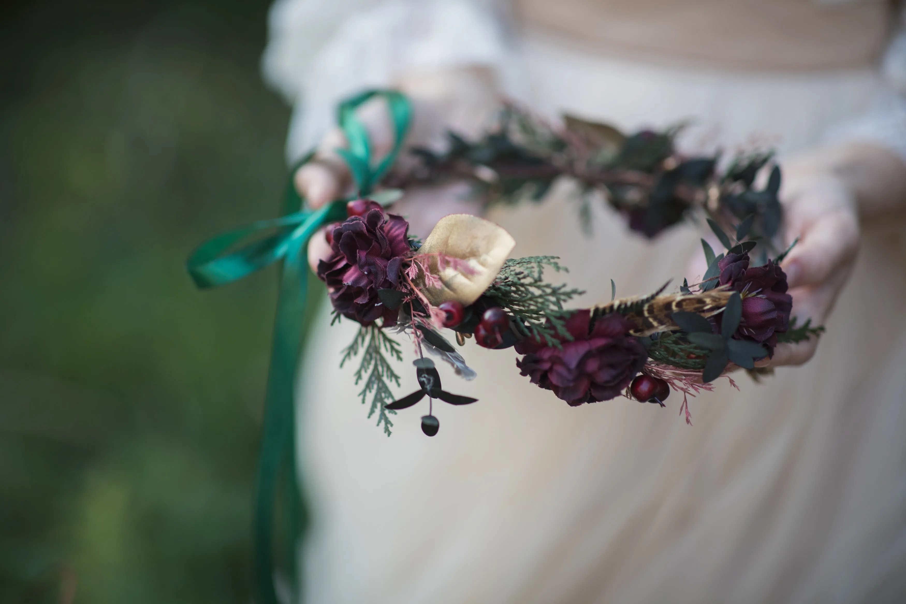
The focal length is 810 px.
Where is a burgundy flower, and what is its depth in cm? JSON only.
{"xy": [584, 359], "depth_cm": 29.3}
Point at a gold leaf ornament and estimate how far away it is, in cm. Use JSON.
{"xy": [467, 249], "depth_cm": 30.4}
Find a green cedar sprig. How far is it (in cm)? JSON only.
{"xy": [375, 369], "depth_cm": 32.7}
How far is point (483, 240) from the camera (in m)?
0.300
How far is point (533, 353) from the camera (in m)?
0.308
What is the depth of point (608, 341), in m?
0.296
